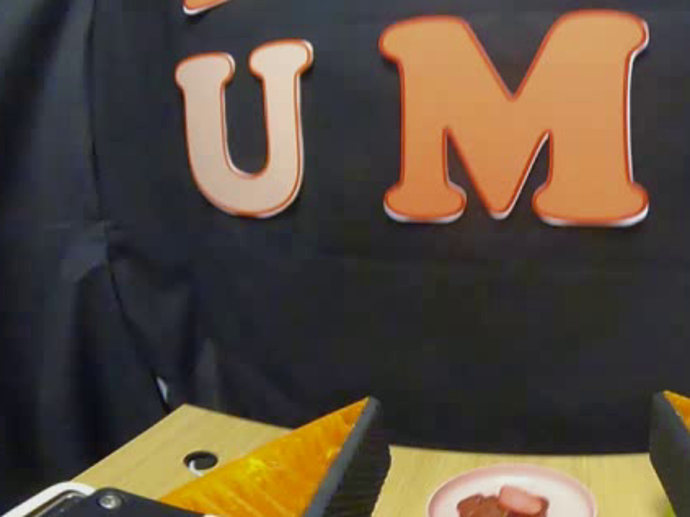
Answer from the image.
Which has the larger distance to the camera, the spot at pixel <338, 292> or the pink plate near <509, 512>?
the spot at pixel <338, 292>

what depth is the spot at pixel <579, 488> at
approximately 55.0 centimeters

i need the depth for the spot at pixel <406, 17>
approximately 66.8 centimeters

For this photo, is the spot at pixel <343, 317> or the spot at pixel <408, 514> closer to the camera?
the spot at pixel <408, 514>

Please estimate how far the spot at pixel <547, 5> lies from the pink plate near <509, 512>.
approximately 71.0 centimeters

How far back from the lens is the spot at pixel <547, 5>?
approximately 56.9 centimeters

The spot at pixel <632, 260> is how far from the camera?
approximately 60.9 centimeters

